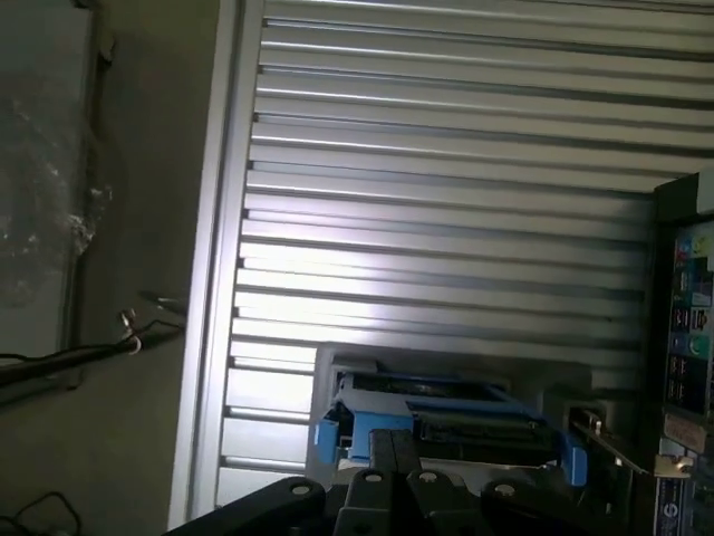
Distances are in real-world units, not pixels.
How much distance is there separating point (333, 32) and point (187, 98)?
39.35 inches

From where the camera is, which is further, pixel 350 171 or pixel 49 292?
pixel 49 292

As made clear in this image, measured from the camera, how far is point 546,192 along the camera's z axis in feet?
1.148

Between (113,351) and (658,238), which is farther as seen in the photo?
(113,351)

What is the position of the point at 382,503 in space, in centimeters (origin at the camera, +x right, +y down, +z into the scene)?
(0.6, 4.9, 9.3)

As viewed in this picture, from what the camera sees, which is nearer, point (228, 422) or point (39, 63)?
point (228, 422)

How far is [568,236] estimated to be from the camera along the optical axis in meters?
0.348

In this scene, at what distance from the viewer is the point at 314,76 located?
1.187 ft

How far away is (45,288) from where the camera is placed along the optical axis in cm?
108.6

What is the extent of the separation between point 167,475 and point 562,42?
1296 millimetres

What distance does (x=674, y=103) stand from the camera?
1.150 ft

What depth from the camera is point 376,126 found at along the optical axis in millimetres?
357

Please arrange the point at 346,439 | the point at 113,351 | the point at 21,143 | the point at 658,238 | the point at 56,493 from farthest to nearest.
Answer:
the point at 56,493, the point at 21,143, the point at 113,351, the point at 658,238, the point at 346,439

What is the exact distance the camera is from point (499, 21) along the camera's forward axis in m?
0.358

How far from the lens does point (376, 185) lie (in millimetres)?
355

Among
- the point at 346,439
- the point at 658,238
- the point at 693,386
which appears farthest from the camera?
the point at 658,238

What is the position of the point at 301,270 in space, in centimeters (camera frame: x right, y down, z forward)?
(-4.4, -0.2, 35.3)

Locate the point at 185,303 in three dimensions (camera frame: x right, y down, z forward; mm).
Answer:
(-458, 81, 1177)

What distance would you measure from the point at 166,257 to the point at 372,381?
1046 mm

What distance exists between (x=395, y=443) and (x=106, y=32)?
4.903 feet

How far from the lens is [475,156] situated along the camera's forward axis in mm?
353

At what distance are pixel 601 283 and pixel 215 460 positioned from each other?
0.337 meters

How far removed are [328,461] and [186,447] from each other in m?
0.215
